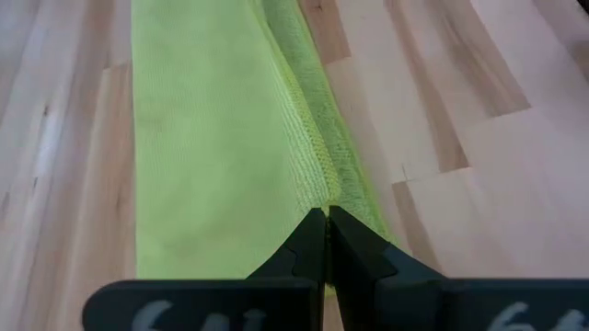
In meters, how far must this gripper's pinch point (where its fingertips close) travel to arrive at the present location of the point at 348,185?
0.067

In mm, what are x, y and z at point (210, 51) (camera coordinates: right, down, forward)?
(-70, -94, 238)

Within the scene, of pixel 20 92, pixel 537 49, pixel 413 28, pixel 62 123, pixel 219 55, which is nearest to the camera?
pixel 537 49

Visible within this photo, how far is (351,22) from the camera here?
0.738ft

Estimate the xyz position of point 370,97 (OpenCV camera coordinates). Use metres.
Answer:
(0.048, -0.047, 0.196)

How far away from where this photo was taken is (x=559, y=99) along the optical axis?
16.7 cm

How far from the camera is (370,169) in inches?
7.01

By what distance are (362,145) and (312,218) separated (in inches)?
4.05

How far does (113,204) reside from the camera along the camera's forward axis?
21.5 cm

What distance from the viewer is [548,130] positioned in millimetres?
162

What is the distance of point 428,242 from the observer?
0.156 metres

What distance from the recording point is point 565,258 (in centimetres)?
13.9

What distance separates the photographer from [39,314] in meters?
0.196

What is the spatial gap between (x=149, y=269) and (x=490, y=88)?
238mm

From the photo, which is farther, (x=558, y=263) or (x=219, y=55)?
(x=219, y=55)

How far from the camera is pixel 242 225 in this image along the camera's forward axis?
181 millimetres

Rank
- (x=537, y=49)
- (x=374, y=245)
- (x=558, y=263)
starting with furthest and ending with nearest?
(x=537, y=49) > (x=558, y=263) > (x=374, y=245)

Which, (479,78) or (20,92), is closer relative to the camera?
(479,78)

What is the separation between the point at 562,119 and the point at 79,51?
0.402 meters

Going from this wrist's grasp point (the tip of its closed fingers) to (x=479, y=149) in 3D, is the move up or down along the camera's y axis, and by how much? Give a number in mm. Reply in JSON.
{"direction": "up", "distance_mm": 30}

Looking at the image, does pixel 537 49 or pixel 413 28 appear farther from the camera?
pixel 413 28

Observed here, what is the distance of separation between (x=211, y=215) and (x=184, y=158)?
0.049m

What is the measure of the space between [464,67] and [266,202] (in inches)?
5.95

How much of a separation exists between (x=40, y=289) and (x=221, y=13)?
247 mm

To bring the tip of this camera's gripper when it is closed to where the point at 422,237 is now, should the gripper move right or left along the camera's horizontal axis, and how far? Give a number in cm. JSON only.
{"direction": "right", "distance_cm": 5.6}

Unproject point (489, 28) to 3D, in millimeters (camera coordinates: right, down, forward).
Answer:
(127, -92, 195)

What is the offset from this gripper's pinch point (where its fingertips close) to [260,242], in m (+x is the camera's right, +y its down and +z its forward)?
(-0.031, 0.024, 0.064)
